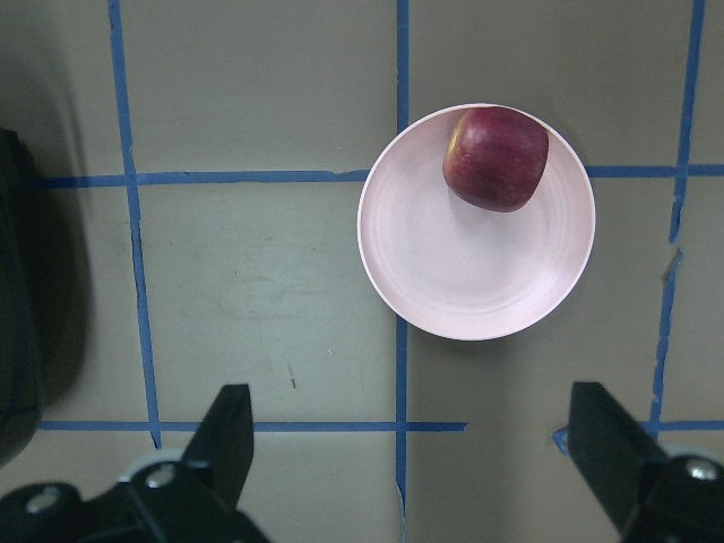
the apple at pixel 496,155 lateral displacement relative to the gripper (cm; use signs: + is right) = +7
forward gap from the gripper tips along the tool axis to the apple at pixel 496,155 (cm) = 24
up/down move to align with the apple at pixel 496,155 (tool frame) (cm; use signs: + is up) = +7
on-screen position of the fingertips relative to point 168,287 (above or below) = below
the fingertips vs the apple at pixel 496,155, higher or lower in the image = lower
